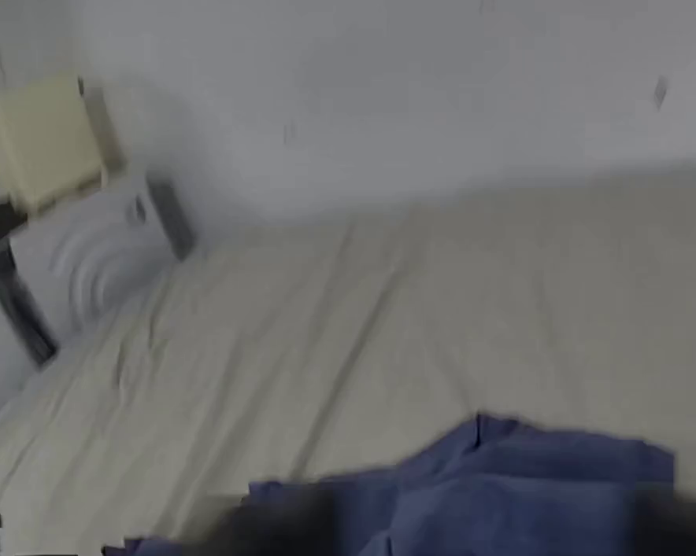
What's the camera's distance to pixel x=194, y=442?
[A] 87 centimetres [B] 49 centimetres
[B]
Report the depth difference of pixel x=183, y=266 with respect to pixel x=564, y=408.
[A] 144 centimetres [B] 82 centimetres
[B]
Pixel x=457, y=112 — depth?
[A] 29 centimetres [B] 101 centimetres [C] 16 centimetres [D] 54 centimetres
[B]
